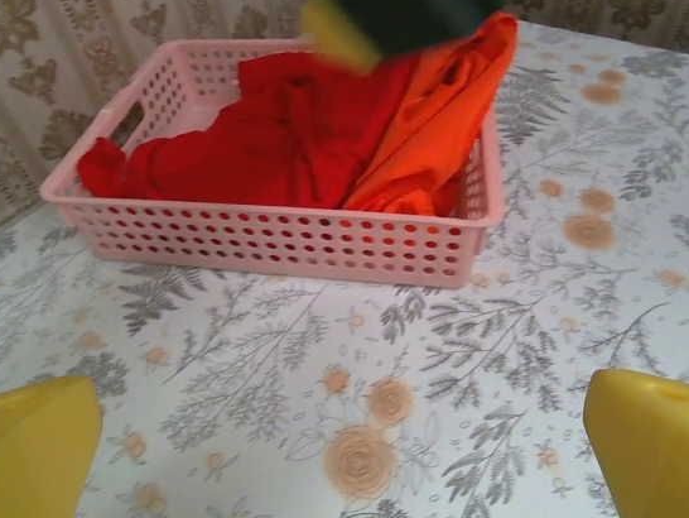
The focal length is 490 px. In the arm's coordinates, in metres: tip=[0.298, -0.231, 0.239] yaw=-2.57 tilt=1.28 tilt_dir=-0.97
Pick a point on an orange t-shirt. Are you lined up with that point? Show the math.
Orange t-shirt: pixel (443, 120)
Where the gripper would land if lowered straight down: below the picture
Error right in the picture ≈ 0.069 m
Error up in the picture ≈ 0.273 m
Picture right, in the arm's axes = (cos(yaw), sin(yaw)) = (cos(-2.57), sin(-2.57)) = (-0.841, -0.541)
Picture up, in the arm's axes = (-sin(yaw), cos(yaw)) = (0.541, -0.841)
Move = error right × picture right + error up × picture up = 0.069 × (-0.841, -0.541) + 0.273 × (0.541, -0.841) = (0.090, -0.267) m
New position = tip + move = (0.298, -0.231) + (0.090, -0.267) = (0.388, -0.498) m
Distance to move = √(0.090² + (-0.267)²) = 0.282 m
Lined up (within 0.02 m)? 0.282 ≥ 0.02, so no
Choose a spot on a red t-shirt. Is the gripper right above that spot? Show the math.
Red t-shirt: pixel (265, 147)
Where the gripper would land if lowered straight down: below the picture
Error right in the picture ≈ -0.087 m
Error up in the picture ≈ 0.346 m
Picture right, in the arm's axes = (cos(yaw), sin(yaw)) = (cos(-2.57), sin(-2.57)) = (-0.841, -0.541)
Picture up, in the arm's axes = (-sin(yaw), cos(yaw)) = (0.541, -0.841)
Move = error right × picture right + error up × picture up = -0.087 × (-0.841, -0.541) + 0.346 × (0.541, -0.841) = (0.260, -0.244) m
New position = tip + move = (0.298, -0.231) + (0.260, -0.244) = (0.558, -0.475) m
Distance to move = √(0.260² + (-0.244)²) = 0.357 m
Lined up (within 0.02 m)? 0.357 ≥ 0.02, so no
